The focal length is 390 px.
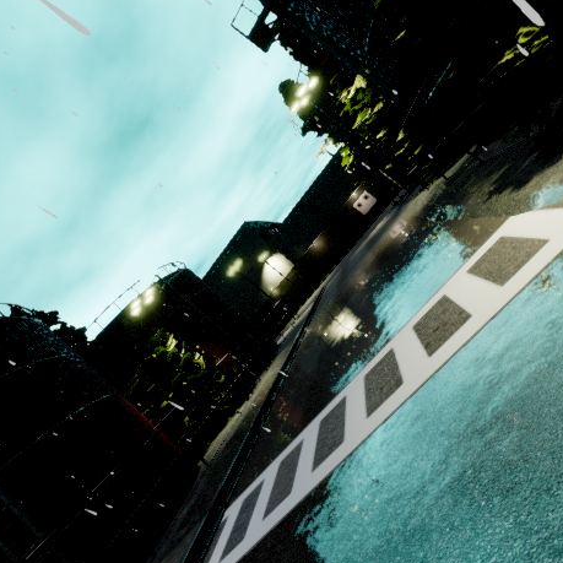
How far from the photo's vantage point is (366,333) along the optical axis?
11.1m

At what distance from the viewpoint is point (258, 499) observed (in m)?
8.23

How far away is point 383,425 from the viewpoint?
5.81 m

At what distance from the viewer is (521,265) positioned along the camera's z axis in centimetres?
587

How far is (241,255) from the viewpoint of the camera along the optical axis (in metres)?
65.3

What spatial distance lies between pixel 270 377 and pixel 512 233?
19.7 metres

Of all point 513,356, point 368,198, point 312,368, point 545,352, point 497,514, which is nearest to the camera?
point 497,514

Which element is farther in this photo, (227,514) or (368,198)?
(368,198)

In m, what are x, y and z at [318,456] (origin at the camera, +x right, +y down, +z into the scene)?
(0.63, 3.13, 7.09)

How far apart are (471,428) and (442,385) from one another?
1.17m

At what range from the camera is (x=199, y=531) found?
930 centimetres

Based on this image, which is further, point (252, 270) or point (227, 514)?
point (252, 270)

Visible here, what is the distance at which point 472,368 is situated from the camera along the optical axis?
489cm

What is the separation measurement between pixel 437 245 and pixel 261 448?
7.74 metres

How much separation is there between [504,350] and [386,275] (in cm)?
1076

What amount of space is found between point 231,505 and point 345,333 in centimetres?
660

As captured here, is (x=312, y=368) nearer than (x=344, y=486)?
No

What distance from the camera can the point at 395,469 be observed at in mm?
4657

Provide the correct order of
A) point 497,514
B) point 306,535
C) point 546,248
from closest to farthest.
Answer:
point 497,514, point 306,535, point 546,248

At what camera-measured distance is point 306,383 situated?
13.3 m

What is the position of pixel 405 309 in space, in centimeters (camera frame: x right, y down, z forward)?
(281, 66, 941)

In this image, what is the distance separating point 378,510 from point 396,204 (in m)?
38.7

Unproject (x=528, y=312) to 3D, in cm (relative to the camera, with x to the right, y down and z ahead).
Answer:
(278, 35, 480)
